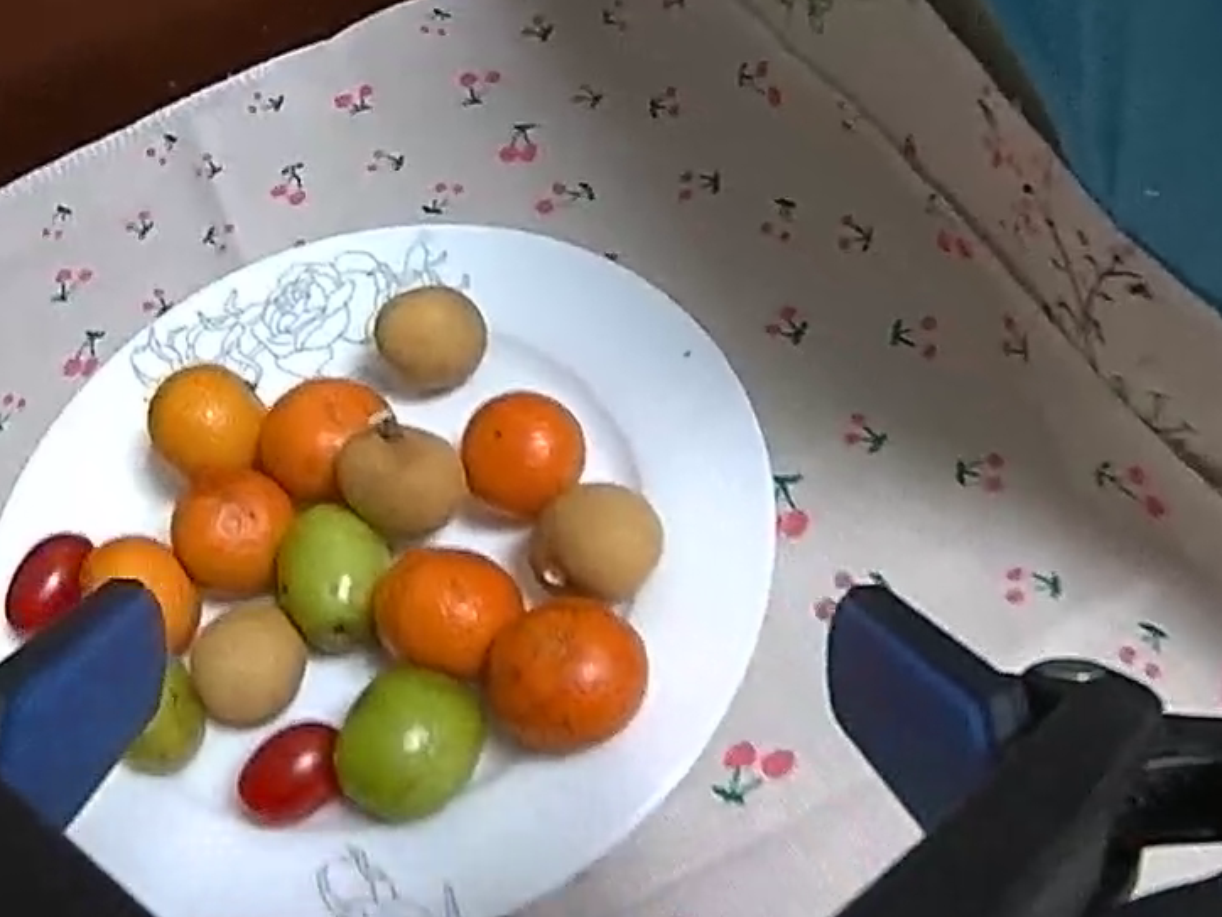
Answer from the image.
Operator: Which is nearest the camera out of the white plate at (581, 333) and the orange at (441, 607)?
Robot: The orange.
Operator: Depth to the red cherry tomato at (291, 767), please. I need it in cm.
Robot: 25.9 cm.
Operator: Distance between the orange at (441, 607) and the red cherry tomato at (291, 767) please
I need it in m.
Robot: 0.049 m.
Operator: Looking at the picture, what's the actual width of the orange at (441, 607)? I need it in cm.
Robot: 2.8 cm.
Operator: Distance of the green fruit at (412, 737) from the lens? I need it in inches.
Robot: 9.7 in.
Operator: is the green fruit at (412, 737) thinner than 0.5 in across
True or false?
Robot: False.
